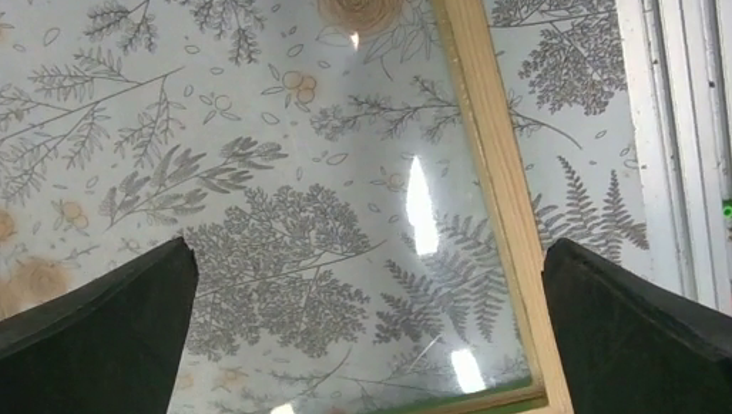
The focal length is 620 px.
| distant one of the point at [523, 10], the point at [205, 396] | the point at [205, 396] |
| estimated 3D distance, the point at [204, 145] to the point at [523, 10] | 168 millimetres |
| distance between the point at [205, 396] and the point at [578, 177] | 250 millimetres |
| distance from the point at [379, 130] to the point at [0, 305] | 243 millimetres |
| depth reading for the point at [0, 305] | 356 millimetres |
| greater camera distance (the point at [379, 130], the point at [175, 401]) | the point at [175, 401] |
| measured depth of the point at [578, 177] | 307 millimetres |
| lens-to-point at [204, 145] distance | 311 millimetres |
